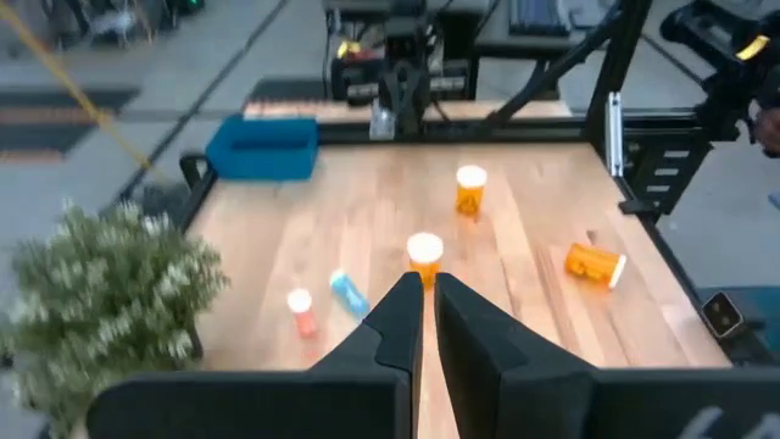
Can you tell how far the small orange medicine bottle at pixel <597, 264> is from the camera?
About 517 millimeters from the camera.

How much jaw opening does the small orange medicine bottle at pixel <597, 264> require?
It's about 44 millimeters across.

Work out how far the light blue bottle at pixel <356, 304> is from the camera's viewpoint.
It's roughly 499 millimeters from the lens.

